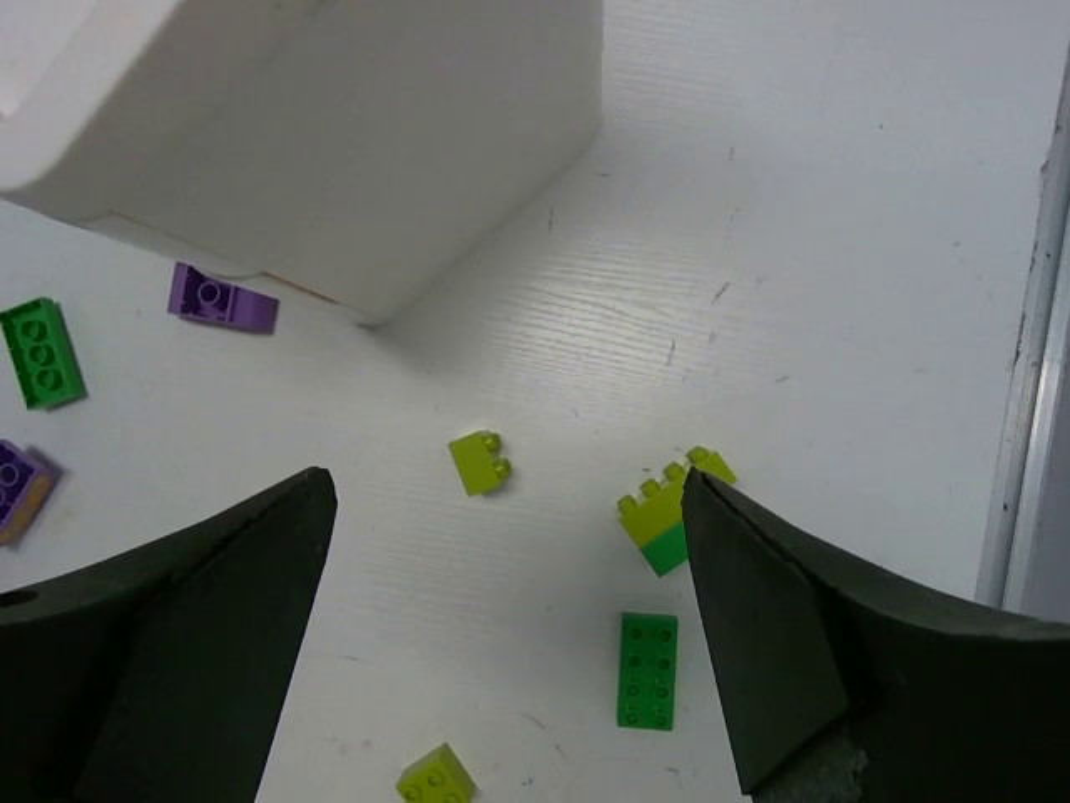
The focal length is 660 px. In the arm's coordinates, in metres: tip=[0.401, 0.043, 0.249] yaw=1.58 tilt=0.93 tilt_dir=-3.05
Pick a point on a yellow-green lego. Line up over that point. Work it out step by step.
Yellow-green lego: pixel (477, 460)
Spot straight below the gripper: (563, 456)
Gap right in the image ≈ -0.045 m
Gap up in the image ≈ -0.003 m
Image right, in the arm's axes = (cos(yaw), sin(yaw)) = (cos(1.58), sin(1.58)) = (-0.009, 1.000)
Image up, in the arm's axes = (-sin(yaw), cos(yaw)) = (-1.000, -0.009)
Move = gap right × image right + gap up × image up = -0.045 × (-0.009, 1.000) + (-0.003) × (-1.000, -0.009) = (0.003, -0.045) m
Goal = tip + move = (0.401, 0.043) + (0.003, -0.045) = (0.404, -0.002) m
Distance to move = √(0.003² + (-0.045)²) = 0.045 m
Lined up to begin with (within 0.02 m)? 0.045 ≥ 0.02, so no
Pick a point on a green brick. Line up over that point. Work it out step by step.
Green brick: pixel (35, 333)
Spot straight below the gripper: (563, 456)
Gap right in the image ≈ -0.323 m
Gap up in the image ≈ 0.070 m
Image right, in the arm's axes = (cos(yaw), sin(yaw)) = (cos(1.58), sin(1.58)) = (-0.009, 1.000)
Image up, in the arm's axes = (-sin(yaw), cos(yaw)) = (-1.000, -0.009)
Move = gap right × image right + gap up × image up = -0.323 × (-0.009, 1.000) + 0.070 × (-1.000, -0.009) = (-0.067, -0.324) m
Goal = tip + move = (0.401, 0.043) + (-0.067, -0.324) = (0.334, -0.281) m
Distance to move = √((-0.067)² + (-0.324)²) = 0.331 m
Lined up to begin with (within 0.02 m)? 0.331 ≥ 0.02, so no
